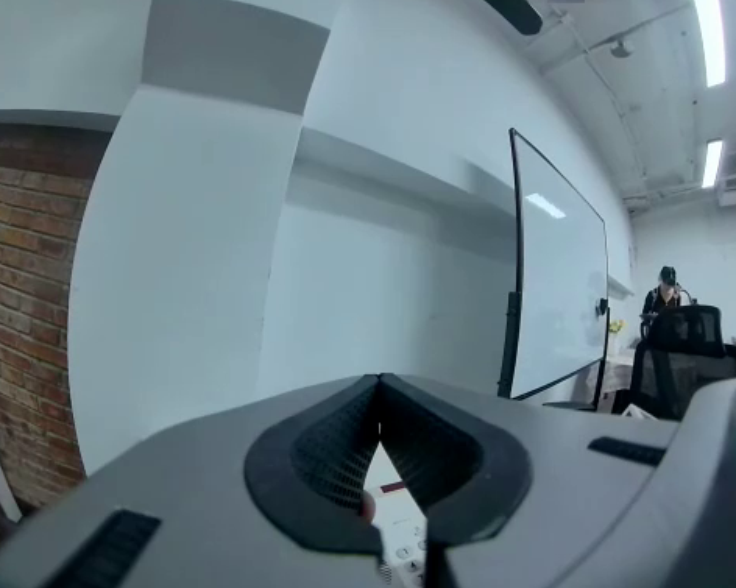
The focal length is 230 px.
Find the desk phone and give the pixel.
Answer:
(396, 531)

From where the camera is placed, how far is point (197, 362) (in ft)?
1.266

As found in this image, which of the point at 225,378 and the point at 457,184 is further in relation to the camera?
the point at 457,184

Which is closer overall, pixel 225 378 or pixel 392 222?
pixel 225 378

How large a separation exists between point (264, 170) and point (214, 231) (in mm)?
157

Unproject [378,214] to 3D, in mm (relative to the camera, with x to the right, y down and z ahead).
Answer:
(32, -256, 726)

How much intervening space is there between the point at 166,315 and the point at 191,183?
25.3 cm

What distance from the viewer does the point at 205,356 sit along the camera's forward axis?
15.42 inches

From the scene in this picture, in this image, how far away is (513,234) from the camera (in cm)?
104.3

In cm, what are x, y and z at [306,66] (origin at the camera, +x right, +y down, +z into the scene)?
(-13.5, -47.0, 34.9)

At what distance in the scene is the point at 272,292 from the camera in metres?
0.609

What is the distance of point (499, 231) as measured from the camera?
3.277ft

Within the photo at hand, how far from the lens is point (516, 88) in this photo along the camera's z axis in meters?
0.971

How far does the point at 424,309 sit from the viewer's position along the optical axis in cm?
82.6

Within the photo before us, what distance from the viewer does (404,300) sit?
787mm

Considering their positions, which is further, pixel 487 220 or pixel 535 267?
pixel 487 220

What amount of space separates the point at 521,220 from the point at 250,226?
728 millimetres

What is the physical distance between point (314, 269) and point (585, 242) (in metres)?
1.269
